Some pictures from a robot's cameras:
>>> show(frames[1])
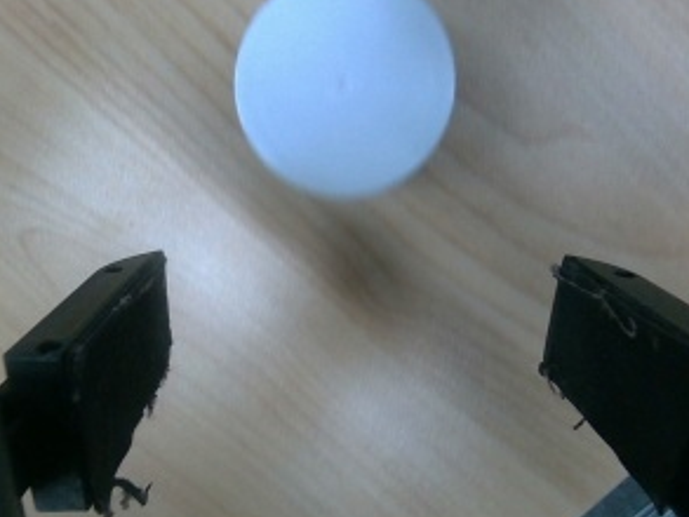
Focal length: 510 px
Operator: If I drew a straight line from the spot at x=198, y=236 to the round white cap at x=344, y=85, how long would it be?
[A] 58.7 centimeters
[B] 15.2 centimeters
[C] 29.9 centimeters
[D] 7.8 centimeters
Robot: D
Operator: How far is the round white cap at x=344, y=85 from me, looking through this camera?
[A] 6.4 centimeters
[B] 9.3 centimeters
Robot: B
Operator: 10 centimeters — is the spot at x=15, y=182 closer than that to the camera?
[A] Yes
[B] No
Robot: B
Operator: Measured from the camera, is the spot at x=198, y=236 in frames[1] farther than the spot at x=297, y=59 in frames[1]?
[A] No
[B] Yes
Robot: B
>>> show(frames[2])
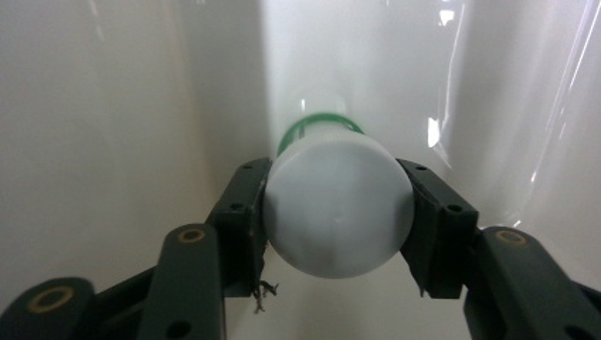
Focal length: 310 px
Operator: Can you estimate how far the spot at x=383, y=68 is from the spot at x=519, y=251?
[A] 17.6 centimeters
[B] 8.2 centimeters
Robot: B
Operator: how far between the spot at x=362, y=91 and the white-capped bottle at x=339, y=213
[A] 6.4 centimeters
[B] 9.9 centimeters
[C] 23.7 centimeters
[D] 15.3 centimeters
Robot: A
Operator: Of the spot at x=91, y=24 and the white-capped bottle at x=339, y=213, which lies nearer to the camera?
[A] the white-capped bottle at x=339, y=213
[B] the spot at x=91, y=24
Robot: A
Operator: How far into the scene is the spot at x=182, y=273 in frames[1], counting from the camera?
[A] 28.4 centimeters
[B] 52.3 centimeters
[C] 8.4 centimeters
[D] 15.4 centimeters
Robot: D
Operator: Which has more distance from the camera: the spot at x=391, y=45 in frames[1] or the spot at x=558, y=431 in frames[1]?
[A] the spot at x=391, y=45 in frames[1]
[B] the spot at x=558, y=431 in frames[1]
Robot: B
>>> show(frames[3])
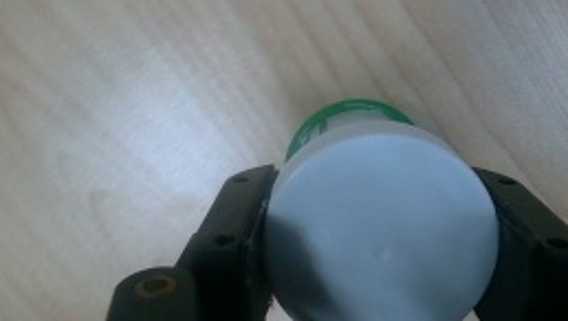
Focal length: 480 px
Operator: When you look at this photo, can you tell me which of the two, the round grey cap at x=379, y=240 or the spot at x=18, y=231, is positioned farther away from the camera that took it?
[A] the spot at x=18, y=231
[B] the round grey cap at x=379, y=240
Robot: A
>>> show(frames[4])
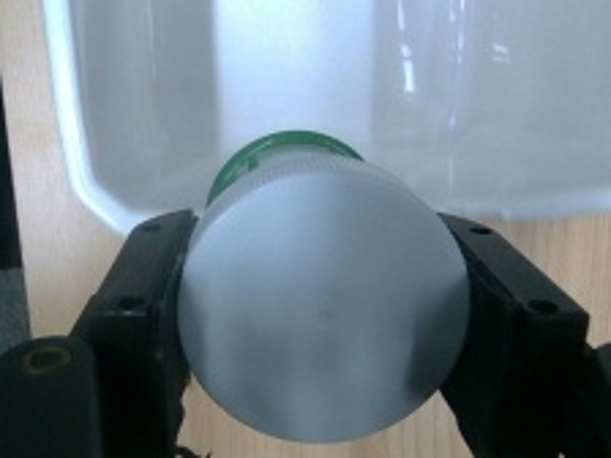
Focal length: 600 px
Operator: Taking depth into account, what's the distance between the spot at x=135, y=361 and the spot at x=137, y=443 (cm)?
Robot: 1.2 centimeters.
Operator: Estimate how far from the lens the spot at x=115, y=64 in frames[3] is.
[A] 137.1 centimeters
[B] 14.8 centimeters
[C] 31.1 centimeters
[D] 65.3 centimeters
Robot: B
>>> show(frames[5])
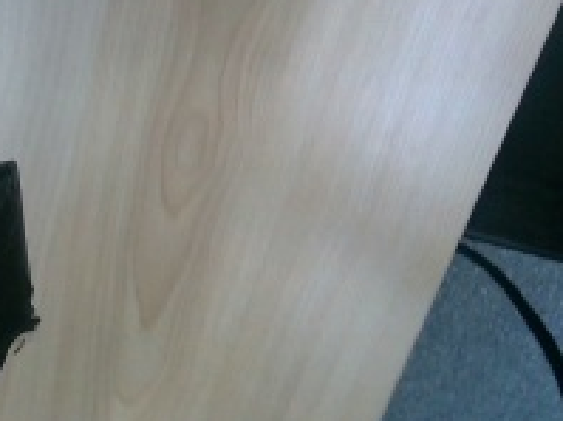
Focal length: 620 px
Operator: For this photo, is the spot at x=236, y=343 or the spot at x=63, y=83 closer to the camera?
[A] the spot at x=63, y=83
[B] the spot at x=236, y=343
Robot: A
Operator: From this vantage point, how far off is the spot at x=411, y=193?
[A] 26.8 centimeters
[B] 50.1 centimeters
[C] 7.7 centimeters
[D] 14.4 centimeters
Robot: A
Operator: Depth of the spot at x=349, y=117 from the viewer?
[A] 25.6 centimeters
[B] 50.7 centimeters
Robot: A
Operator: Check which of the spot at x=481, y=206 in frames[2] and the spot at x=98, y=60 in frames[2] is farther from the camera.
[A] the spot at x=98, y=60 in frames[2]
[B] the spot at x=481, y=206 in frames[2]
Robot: B
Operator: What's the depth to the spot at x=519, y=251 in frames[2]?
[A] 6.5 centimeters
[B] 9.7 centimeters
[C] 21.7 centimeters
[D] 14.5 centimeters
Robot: A
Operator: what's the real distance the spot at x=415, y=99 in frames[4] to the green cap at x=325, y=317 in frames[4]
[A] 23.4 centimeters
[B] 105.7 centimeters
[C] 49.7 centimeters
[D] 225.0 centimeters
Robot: A
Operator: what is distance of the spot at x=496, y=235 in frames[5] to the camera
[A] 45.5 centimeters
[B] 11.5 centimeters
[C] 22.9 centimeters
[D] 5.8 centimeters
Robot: A
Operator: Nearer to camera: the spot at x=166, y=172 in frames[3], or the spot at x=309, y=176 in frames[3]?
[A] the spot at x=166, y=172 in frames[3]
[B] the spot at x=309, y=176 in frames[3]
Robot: B
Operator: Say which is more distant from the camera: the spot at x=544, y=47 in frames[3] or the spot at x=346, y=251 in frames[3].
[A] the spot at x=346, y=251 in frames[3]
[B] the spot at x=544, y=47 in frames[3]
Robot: B
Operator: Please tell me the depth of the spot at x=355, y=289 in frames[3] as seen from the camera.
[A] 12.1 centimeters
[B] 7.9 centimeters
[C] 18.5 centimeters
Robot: B
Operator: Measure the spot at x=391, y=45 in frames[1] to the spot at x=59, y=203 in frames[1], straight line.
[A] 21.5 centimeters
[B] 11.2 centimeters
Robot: B
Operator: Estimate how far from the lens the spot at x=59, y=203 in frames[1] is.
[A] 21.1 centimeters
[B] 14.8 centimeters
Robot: B
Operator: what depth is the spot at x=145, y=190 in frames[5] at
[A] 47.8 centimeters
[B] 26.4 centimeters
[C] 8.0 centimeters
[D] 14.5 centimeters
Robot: B
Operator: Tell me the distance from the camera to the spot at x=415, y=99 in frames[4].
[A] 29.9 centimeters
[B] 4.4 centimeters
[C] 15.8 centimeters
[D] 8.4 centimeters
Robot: A
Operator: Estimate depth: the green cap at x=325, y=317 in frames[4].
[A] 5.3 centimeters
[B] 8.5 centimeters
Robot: B
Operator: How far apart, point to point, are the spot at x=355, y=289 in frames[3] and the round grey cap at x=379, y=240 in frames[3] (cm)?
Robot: 0.9 centimeters.
